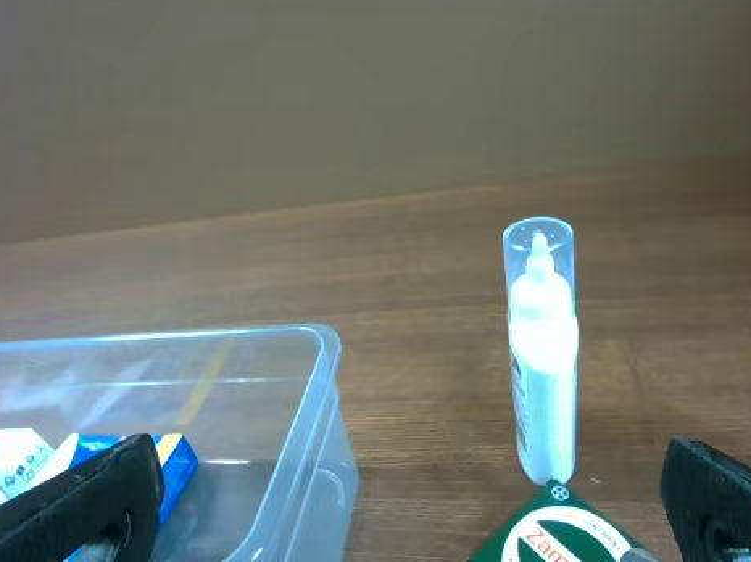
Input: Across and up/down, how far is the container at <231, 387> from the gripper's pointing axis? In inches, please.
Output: Shift 4.4 in to the left and 4.4 in down.
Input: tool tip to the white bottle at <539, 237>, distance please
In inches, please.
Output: The white bottle at <539, 237> is 5.3 in away.
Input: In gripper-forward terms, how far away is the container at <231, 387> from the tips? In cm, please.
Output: Close to 16.8 cm.
